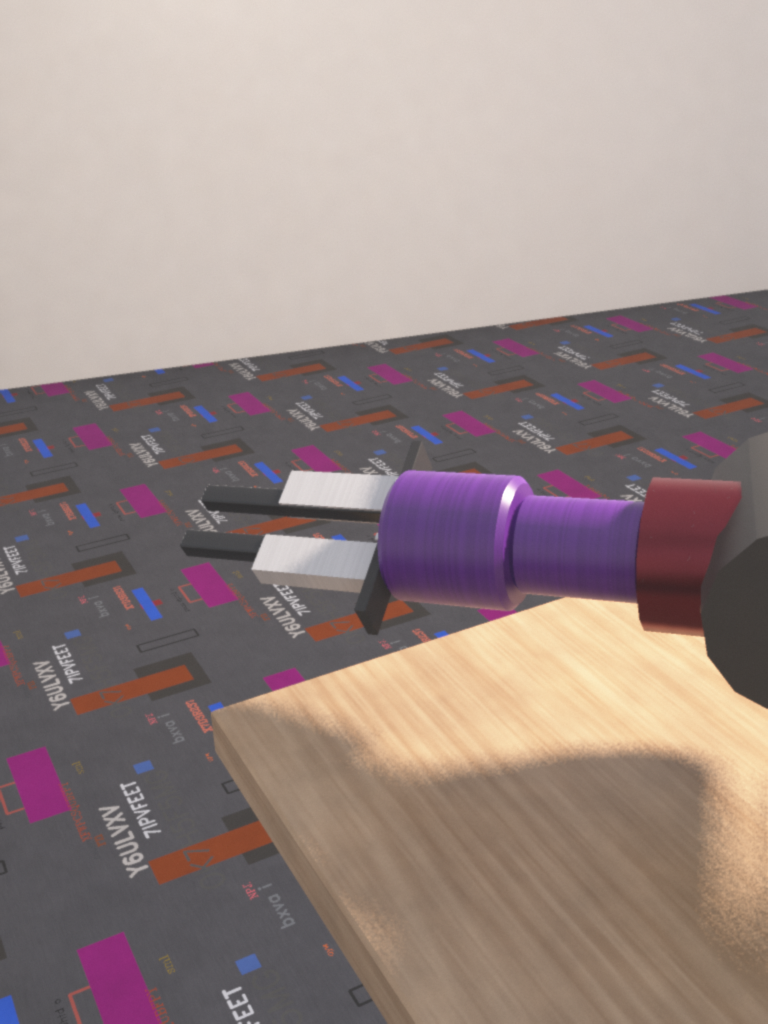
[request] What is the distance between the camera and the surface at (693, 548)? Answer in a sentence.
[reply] The surface at (693, 548) has a depth from the camera of 0.49 metres.
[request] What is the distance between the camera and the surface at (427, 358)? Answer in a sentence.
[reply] The distance between the lens and the surface at (427, 358) is 3.12 metres.
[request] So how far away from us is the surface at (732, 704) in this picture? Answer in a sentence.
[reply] The camera is separated from the surface at (732, 704) by 0.61 metres.
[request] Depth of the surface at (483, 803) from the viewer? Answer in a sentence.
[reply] The estimated depth of the surface at (483, 803) from the camera is 0.54 metres.
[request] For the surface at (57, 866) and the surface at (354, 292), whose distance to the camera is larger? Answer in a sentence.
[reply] For the surface at (57, 866) versus the surface at (354, 292), the deeper object is the surface at (354, 292).
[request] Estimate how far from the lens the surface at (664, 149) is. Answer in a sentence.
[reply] From where the picture was taken, the surface at (664, 149) is about 3.30 metres away.
